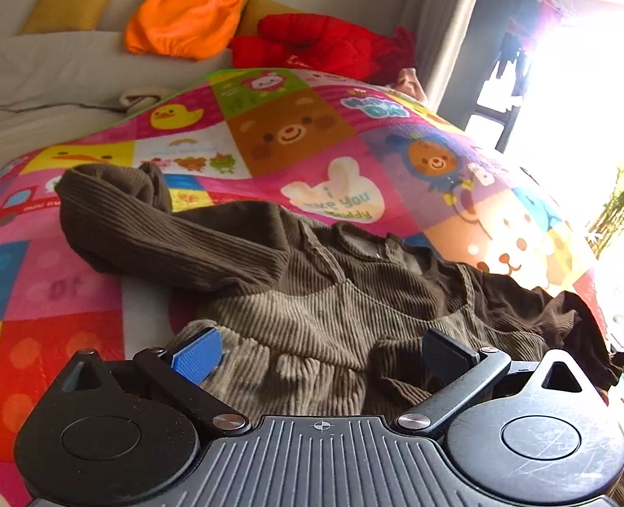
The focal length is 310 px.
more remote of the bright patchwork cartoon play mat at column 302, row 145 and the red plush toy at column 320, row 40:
the red plush toy
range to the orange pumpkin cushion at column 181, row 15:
0.720 meters
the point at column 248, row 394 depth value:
0.143 meters
